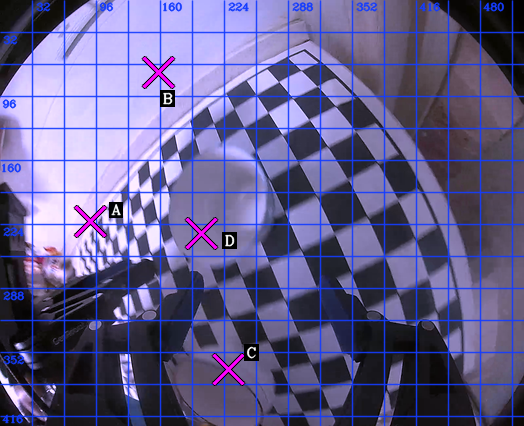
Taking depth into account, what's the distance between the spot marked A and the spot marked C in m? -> The distance is about 0.547 m.
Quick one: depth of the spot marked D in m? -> Estimated at 0.216 m.
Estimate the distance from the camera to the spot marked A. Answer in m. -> Roughly 0.448 m.
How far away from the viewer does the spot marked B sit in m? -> 0.216 m or so.
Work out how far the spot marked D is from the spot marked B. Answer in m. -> Approximately 0.254 m.
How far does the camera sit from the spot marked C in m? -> It's 0.228 m away.
